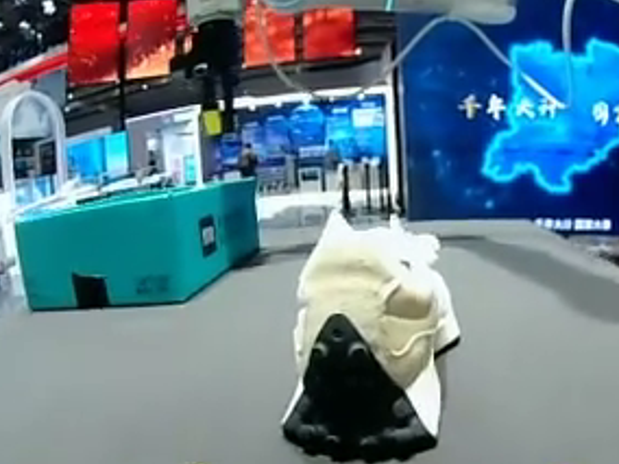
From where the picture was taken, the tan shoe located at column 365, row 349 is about 215 millimetres away.
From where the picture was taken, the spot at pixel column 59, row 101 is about 6020 millimetres away.
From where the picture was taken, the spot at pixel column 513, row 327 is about 390 millimetres away.
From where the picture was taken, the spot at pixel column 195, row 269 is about 623 millimetres away.
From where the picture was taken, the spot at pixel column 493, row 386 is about 288 millimetres away.
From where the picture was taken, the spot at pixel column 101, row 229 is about 588 millimetres away.
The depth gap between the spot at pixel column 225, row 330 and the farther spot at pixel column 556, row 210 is 1862 millimetres.
